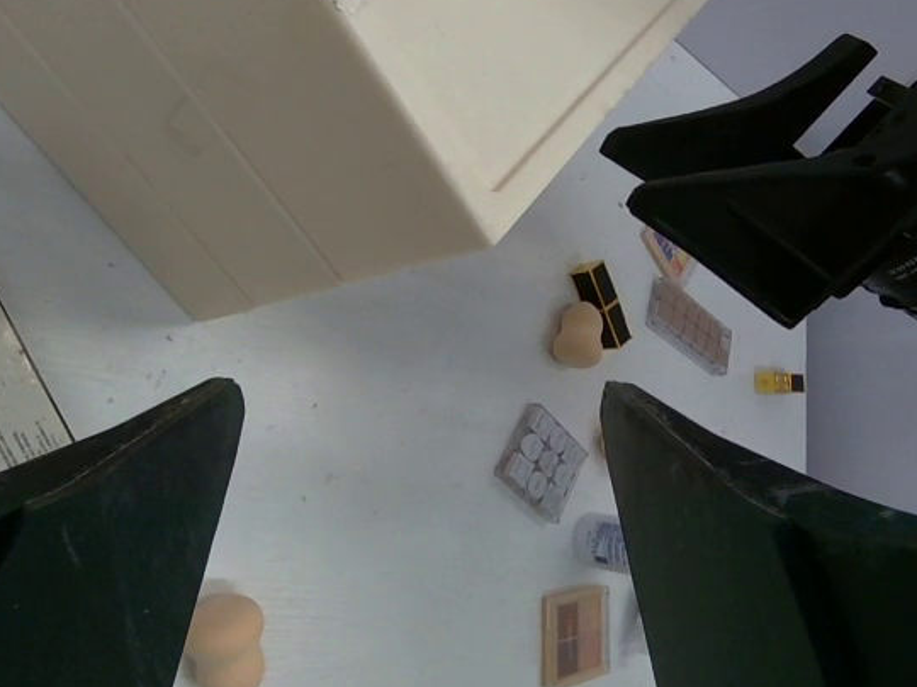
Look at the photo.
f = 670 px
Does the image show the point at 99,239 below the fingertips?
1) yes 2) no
2)
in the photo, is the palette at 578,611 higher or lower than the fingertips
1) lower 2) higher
1)
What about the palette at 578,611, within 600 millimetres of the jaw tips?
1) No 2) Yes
2)
